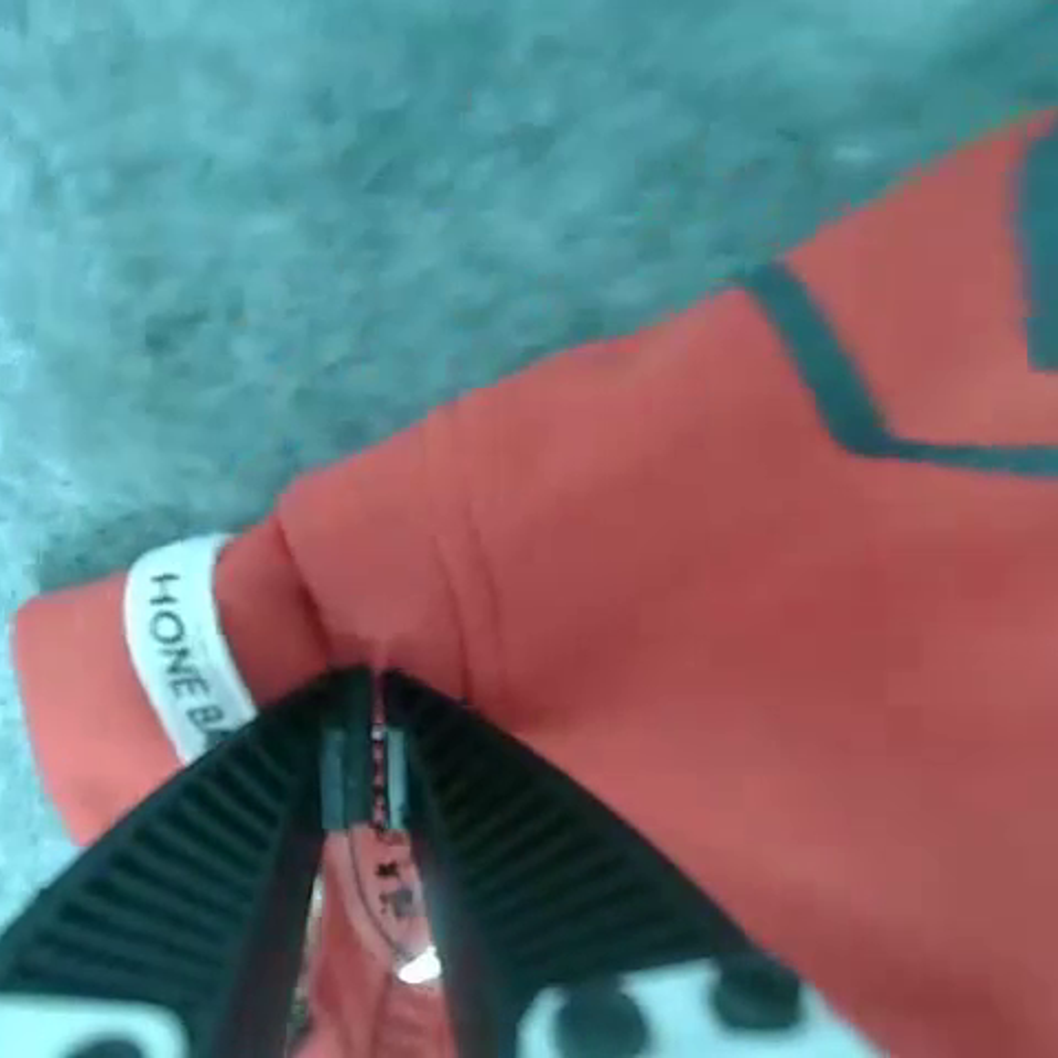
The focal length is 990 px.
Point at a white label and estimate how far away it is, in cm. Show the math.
Position in the image: (179, 644)
Edge pixels: (131, 658), (224, 644)
Span in the image = √((224 − 131)² + (658 − 644)²) = 94 px
Physical span ≈ 1.1 cm
Depth = focal length × physical span / span in the image = 990 × 1.1 / 94 = 11.6 cm
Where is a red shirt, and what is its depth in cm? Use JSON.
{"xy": [715, 596], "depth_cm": 10.9}
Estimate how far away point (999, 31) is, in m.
0.097
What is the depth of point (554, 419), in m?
0.105
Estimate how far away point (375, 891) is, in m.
0.123
